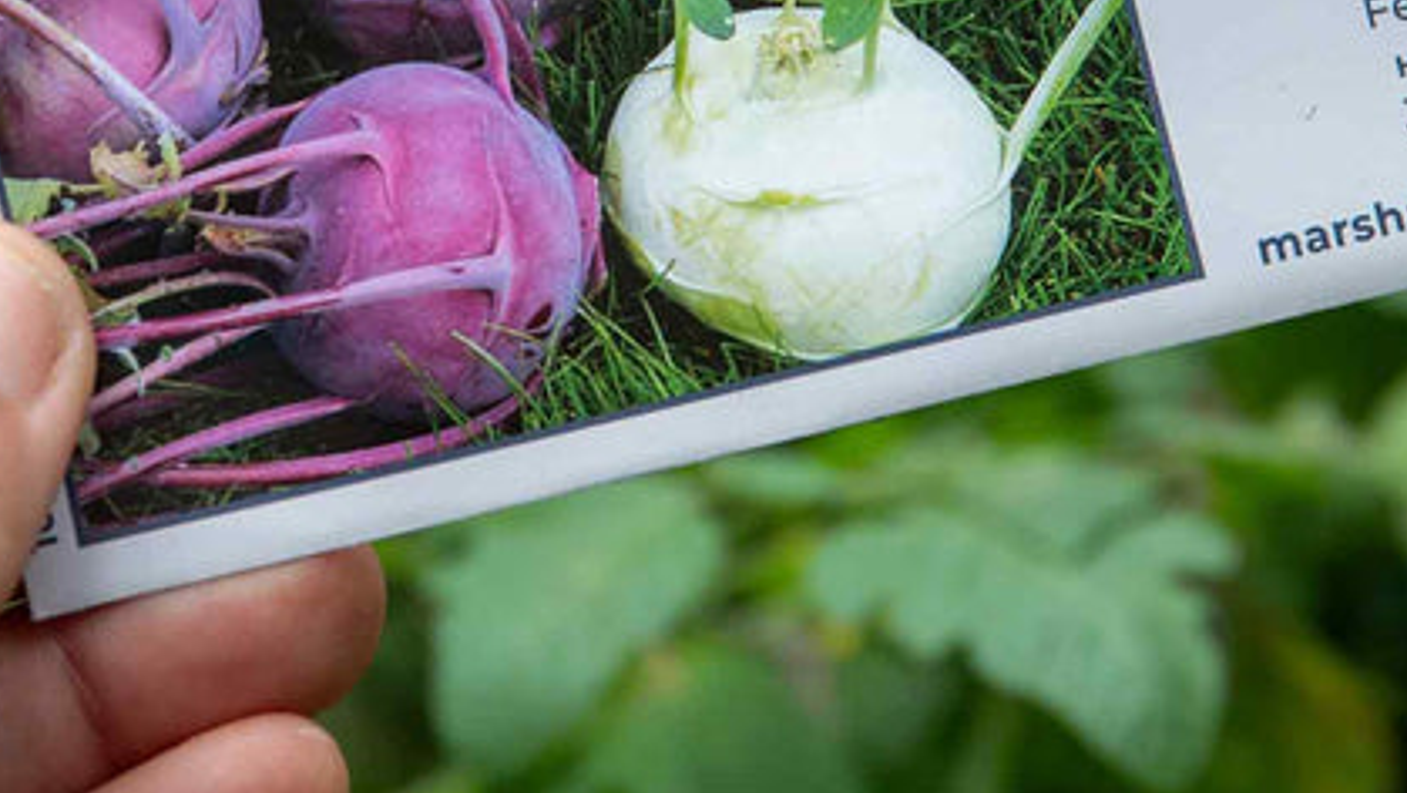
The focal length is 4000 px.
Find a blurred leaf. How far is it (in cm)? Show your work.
Location: (1056, 609)
Edge pixels: (834, 532), (1223, 666)
Size in the image = √((1223 − 834)² + (666 − 532)²) = 411 px
Real size ≈ 6.0 cm
Distance from the camera = focal length × real size ÷ size in the image = 4000 × 6.0 ÷ 411 = 58.4 cm
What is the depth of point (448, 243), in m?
0.546
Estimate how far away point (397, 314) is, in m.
0.546
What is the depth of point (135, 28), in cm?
54.3
